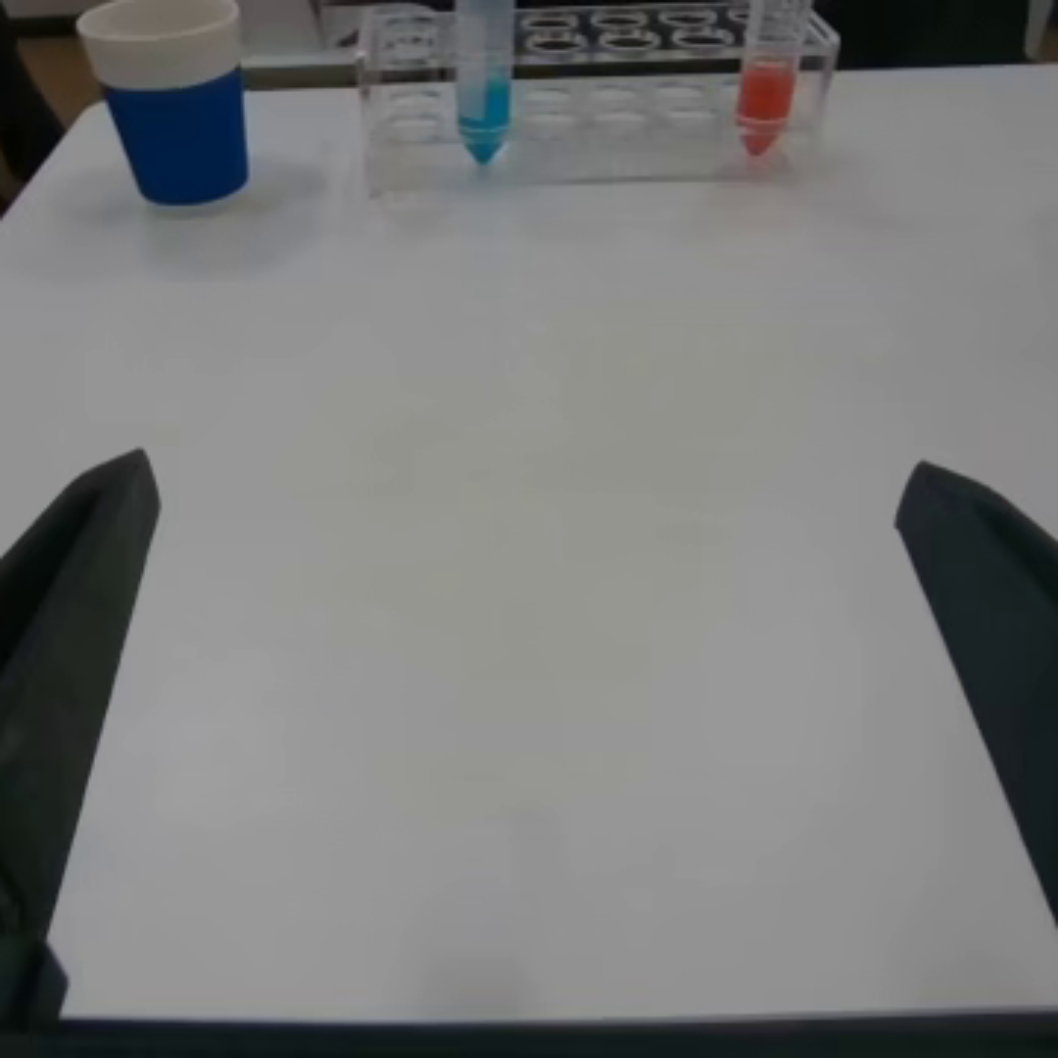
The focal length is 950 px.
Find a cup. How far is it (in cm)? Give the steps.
Position in the image: (157, 42)
Edge pixels: (109, 105), (241, 97)
Apparent size = √((241 − 109)² + (105 − 97)²) = 132 px
True size ≈ 6.3 cm
Depth = focal length × true size / apparent size = 950 × 6.3 / 132 = 45.3 cm
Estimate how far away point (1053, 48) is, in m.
2.714
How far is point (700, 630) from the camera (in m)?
0.288
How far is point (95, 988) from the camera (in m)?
0.218
